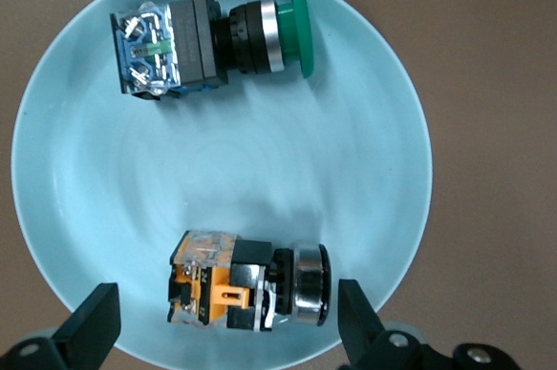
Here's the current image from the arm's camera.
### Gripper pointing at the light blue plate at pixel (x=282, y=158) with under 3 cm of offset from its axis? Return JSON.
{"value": false}

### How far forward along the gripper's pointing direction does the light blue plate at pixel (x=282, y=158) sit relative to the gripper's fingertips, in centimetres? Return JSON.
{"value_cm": 1.7}

